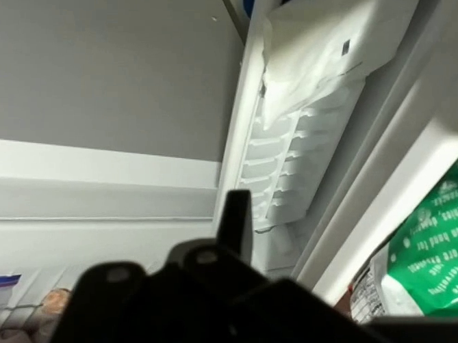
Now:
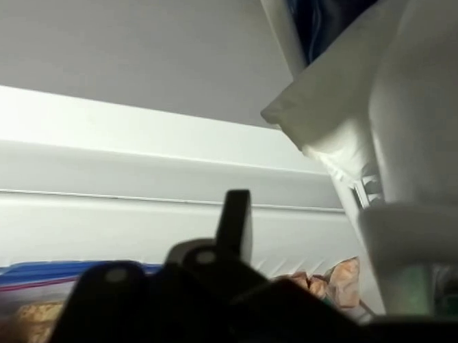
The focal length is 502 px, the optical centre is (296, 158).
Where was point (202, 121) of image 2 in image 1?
[6, 142]
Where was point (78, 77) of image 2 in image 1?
out of view
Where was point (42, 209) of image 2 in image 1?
out of view
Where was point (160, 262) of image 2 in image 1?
out of view
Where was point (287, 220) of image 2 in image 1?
[105, 230]
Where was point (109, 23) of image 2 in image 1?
out of view
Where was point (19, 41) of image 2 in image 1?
out of view
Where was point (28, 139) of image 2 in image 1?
out of view
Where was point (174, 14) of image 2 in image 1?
out of view
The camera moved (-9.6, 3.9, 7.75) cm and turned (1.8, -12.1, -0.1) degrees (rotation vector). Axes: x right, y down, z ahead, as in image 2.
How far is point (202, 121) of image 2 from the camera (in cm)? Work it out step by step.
In image 1: (6, 142)
Lens distortion: small
Without the rotation = (6, 142) rotated by (-1.8, 12.1, 0.1) degrees = (134, 158)
Parallax in x = 134 − 202 = -68 px
Pixels from centre = 134 − 296 = -162 px
Depth = (focal length × move right − pixels from centre × move ahead) / parallax = (502 × (-9.6) − (-162) × 7.75) / (-68) = (-4819.2 − (-1255.5)) / (-68) = -3563.7 / (-68) = 52.4 cm
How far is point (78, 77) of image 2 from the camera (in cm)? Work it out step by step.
In image 1: out of view, so can't triangulate
Estimated depth ≈ 46.9 cm
